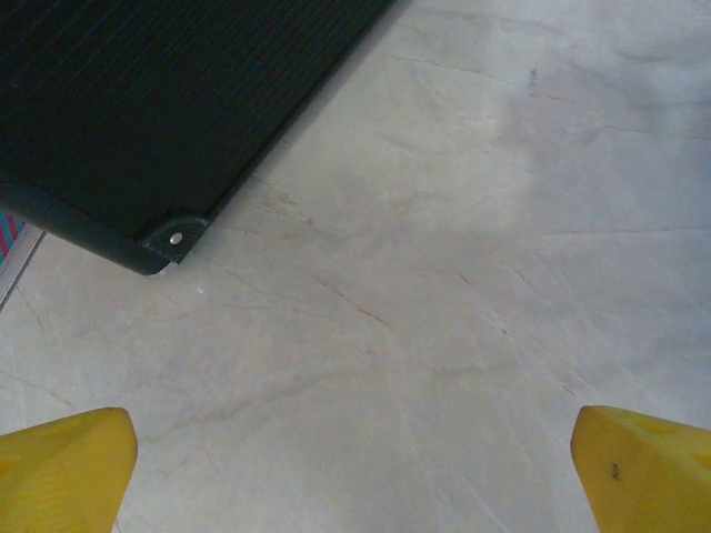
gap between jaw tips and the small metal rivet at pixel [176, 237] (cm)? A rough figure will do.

13 cm

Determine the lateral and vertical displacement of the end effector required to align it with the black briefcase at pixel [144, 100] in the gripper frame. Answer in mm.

left: 69 mm, up: 59 mm

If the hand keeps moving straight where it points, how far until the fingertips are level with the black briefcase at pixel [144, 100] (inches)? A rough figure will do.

3 in

